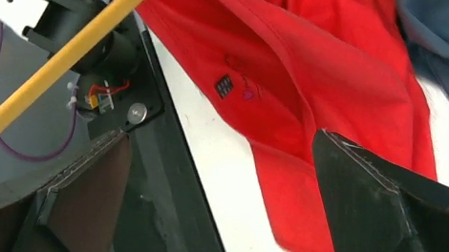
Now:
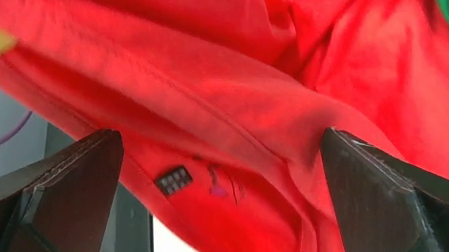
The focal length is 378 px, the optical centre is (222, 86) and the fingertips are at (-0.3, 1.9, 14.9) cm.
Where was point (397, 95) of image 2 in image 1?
[337, 25]
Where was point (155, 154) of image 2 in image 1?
[213, 65]
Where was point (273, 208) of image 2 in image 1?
[282, 104]
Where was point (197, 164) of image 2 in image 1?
[235, 73]
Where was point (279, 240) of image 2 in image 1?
[290, 125]
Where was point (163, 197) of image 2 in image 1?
[220, 98]
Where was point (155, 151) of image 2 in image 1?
[212, 63]
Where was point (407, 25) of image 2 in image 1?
out of view
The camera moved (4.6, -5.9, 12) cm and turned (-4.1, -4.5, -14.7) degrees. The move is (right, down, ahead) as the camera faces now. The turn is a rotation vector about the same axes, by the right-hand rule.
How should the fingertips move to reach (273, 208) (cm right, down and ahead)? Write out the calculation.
Same point in image 1: (282, 104)
Lens distortion: small
Corrected for the turn = (282, 104) rotated by (4.1, 4.5, 14.7) degrees = (309, 96)
Shift in y = 96 - 208 = -112 px
Pixels from centre = 96 - 86 = 10 px
Depth = (focal length * move down - pixels from centre * move ahead) / shift = (378 * (-5.9) - 10 * 12) / (-112) = (-2230.2 - 120) / (-112) = -2350.2 / (-112) = 21.0 cm
Right of the camera = (x - centre x) * depth / focal length = (273 - 222) * 21.0 / 378 = 2.8 cm
Down from the camera = (y - centre y) * depth / focal length = (208 - 86) * 21.0 / 378 = 6.8 cm
From the fingertips = (right, down, depth) - fingertips = (2.8, 6.8, 21.0) - (-0.3, 1.9, 14.9) = (3.1, 4.9, 6.1) cm
Is that point where the fingertips would close? no
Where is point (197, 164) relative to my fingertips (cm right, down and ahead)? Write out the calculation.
Same point in image 1: (235, 73)
Lens distortion: small
Corrected for the turn = (235, 73) rotated by (4.1, 4.5, 14.7) degrees = (271, 54)
Shift in y = 54 - 164 = -110 px
Pixels from centre = 54 - 86 = -32 px
Depth = (focal length * move down - pixels from centre * move ahead) / shift = (378 * (-5.9) - (-32) * 12) / (-110) = (-2230.2 - (-384)) / (-110) = -1846.2 / (-110) = 16.8 cm
Right of the camera = (x - centre x) * depth / focal length = (197 - 222) * 16.8 / 378 = -1.1 cm
Down from the camera = (y - centre y) * depth / focal length = (164 - 86) * 16.8 / 378 = 3.5 cm
From the fingertips = (right, down, depth) - fingertips = (-1.1, 3.5, 16.8) - (-0.3, 1.9, 14.9) = (-0.8, 1.6, 1.9) cm
Is that point where the fingertips would close? no
